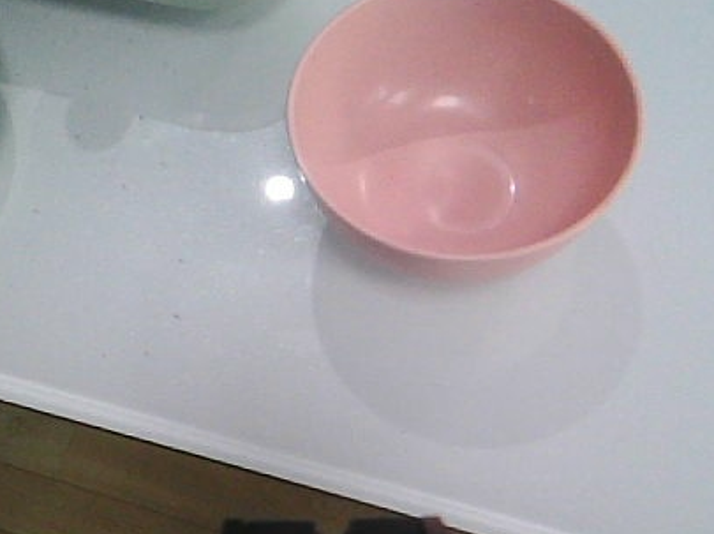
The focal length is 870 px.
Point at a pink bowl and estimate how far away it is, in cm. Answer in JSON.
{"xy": [466, 111], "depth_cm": 38.7}
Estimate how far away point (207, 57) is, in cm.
42.2
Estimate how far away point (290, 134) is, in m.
0.326
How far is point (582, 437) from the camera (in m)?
0.334
